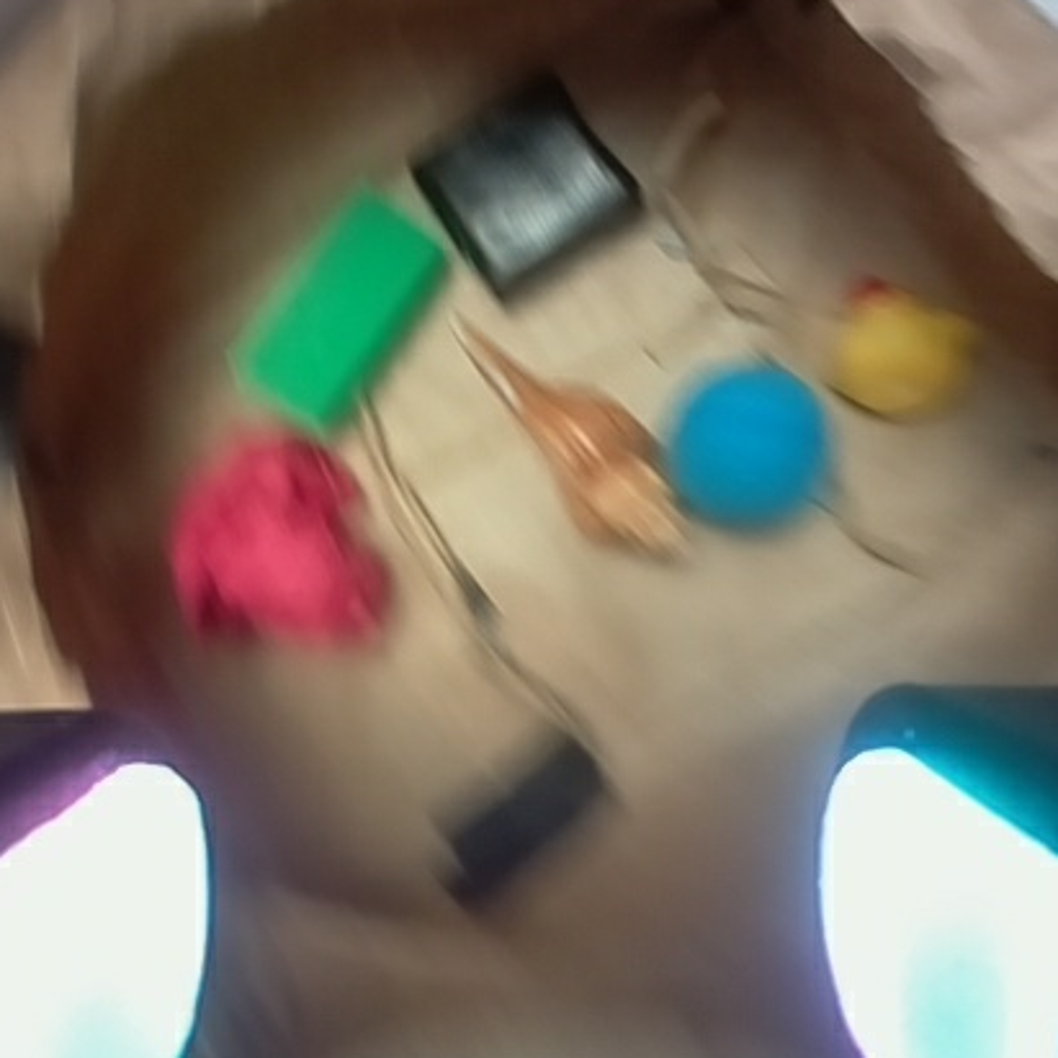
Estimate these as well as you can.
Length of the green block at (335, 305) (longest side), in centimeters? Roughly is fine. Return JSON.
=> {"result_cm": 6}
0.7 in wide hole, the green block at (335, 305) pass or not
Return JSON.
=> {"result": false}
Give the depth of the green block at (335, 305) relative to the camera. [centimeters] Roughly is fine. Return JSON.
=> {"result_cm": 23}
